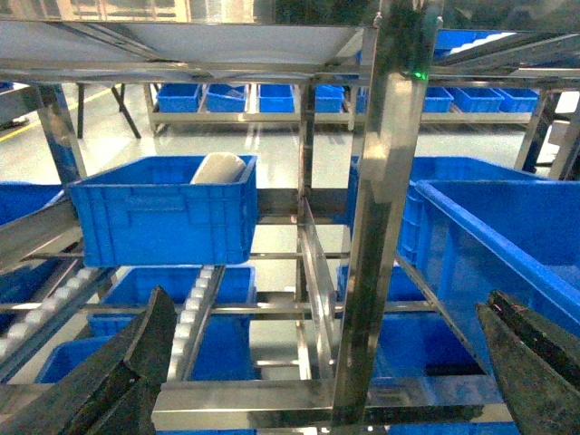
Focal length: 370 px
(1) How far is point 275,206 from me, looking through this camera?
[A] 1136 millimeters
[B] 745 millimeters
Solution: [A] 1136 millimeters
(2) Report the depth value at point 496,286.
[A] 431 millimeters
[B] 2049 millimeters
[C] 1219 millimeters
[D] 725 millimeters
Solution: [A] 431 millimeters
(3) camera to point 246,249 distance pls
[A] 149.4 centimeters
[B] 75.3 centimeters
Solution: [B] 75.3 centimeters
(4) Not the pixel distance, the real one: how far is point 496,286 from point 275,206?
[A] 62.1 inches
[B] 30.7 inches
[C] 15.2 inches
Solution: [B] 30.7 inches
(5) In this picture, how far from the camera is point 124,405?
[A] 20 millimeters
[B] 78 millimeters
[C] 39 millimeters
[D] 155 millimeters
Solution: [B] 78 millimeters
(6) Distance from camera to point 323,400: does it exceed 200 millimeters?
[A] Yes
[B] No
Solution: [A] Yes
